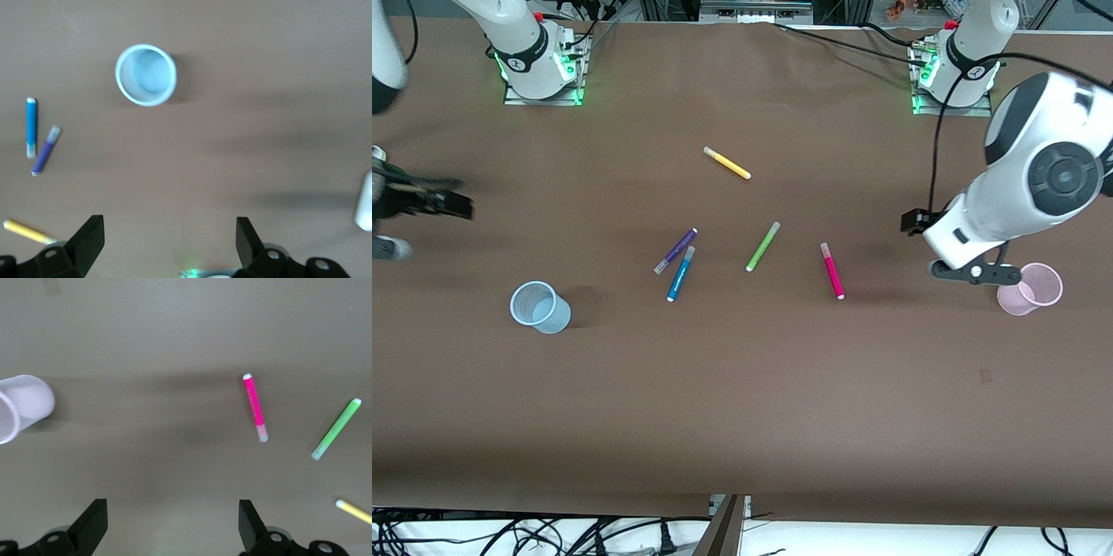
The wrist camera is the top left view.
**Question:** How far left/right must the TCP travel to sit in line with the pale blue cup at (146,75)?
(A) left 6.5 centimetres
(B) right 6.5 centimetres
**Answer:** (A) left 6.5 centimetres

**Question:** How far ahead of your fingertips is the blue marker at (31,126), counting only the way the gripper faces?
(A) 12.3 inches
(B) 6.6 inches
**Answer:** (A) 12.3 inches

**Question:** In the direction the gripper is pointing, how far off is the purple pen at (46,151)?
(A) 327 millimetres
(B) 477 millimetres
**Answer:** (A) 327 millimetres

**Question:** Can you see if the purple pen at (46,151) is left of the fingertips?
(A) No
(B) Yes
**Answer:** (B) Yes

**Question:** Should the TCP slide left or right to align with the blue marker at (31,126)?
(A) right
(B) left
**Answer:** (B) left

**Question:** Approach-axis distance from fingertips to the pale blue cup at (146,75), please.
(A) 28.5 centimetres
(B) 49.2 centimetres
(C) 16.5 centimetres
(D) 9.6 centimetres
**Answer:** (A) 28.5 centimetres

